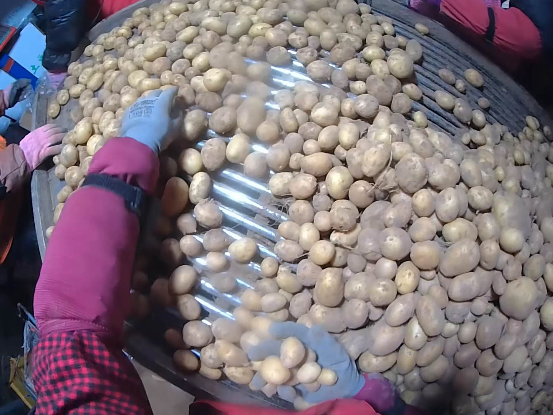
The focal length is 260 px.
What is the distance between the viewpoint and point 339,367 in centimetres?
25.3

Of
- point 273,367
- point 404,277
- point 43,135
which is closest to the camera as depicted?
point 273,367

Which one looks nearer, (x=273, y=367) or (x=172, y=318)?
(x=273, y=367)

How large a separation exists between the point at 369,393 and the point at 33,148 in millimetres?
760

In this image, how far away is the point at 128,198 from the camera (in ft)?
0.863

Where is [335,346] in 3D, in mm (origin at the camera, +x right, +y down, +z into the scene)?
(71, 157, 255)

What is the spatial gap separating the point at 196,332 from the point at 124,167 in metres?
0.259

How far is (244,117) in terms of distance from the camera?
390mm

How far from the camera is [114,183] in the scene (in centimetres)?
24.8

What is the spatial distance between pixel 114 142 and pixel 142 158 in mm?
46

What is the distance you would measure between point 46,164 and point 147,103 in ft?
1.267

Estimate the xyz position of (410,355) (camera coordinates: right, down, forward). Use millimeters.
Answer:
(190, 197, 272)

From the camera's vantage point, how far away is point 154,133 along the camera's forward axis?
0.316 m

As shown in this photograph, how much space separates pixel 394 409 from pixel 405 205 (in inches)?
10.68

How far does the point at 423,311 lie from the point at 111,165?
0.406 meters

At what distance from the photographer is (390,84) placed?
0.430 m

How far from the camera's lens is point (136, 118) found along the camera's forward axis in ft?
1.023

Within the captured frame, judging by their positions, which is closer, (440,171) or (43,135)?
(440,171)

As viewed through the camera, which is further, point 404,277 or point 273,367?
point 404,277

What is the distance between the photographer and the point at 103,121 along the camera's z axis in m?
0.420

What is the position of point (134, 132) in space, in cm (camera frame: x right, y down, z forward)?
(-19.7, -10.9, 30.9)

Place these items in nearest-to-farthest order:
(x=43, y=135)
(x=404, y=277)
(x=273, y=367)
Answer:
(x=273, y=367), (x=404, y=277), (x=43, y=135)

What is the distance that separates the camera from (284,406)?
0.353 meters
